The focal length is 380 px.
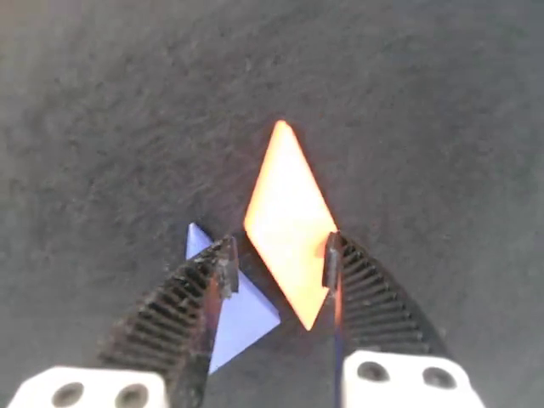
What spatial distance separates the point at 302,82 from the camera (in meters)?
0.111

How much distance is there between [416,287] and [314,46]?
100 millimetres

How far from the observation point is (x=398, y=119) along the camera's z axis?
122mm

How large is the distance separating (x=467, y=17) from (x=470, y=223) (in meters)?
0.072

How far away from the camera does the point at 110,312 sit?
127 mm

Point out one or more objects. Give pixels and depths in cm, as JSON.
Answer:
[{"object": "violet triangle", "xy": [239, 310], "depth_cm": 13.1}, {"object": "orange parallelogram", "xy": [289, 217], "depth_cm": 12.1}]

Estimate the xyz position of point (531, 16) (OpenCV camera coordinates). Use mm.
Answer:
(82, -56, 119)

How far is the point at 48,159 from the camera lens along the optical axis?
0.105 metres

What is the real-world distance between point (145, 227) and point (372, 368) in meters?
0.075

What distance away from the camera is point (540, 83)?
12.9cm

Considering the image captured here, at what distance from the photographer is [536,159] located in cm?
14.1

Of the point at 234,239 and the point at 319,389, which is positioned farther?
the point at 319,389

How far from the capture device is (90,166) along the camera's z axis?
0.354ft

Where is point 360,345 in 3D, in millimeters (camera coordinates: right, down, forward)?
(20, 31, 82)

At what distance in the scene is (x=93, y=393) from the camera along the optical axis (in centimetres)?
7.0

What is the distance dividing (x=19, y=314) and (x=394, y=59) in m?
0.139

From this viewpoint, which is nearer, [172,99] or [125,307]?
[172,99]

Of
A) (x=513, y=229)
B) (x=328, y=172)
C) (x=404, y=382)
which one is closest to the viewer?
(x=404, y=382)
